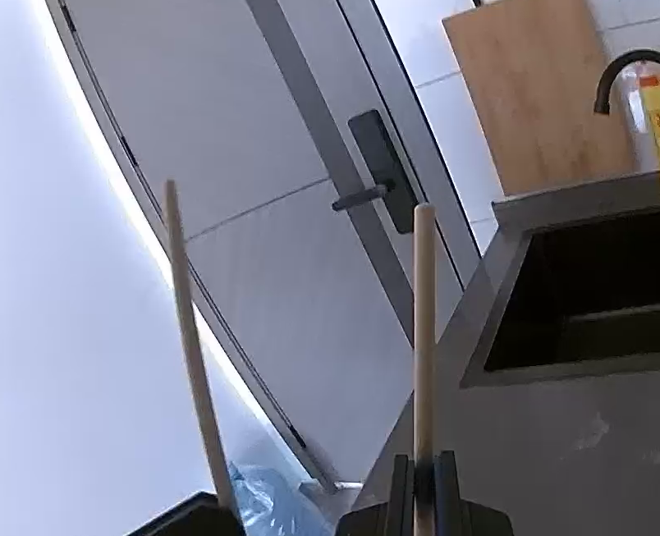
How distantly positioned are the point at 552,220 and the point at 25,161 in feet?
4.443

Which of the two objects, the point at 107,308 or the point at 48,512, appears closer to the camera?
the point at 48,512

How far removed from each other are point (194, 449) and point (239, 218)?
736 millimetres

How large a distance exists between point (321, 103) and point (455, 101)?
0.993 feet

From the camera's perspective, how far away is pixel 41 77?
1.277m

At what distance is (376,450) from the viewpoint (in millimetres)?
1573

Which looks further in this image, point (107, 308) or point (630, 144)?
point (107, 308)

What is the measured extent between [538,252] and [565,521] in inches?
23.34

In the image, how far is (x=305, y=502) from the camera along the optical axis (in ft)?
4.921

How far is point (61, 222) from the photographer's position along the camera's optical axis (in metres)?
1.308

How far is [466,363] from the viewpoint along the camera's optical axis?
59.2 cm

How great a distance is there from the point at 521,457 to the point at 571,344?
0.462 meters

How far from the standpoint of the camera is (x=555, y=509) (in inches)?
13.35

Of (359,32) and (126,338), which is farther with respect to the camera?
(126,338)

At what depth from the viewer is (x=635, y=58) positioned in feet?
1.822

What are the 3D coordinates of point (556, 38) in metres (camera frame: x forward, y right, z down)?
(0.736, 0.362, -0.408)

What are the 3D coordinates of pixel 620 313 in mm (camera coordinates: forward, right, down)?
(811, 526, 70)

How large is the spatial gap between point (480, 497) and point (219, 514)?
35.1 cm

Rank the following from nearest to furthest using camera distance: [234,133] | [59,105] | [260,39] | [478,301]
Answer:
[478,301]
[260,39]
[234,133]
[59,105]

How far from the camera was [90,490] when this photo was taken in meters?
1.210

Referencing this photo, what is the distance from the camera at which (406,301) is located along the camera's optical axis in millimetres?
1219

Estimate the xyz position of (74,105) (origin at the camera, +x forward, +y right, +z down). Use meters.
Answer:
(1.362, -0.800, -0.519)

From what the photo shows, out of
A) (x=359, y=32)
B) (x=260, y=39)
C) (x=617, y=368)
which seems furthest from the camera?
(x=260, y=39)
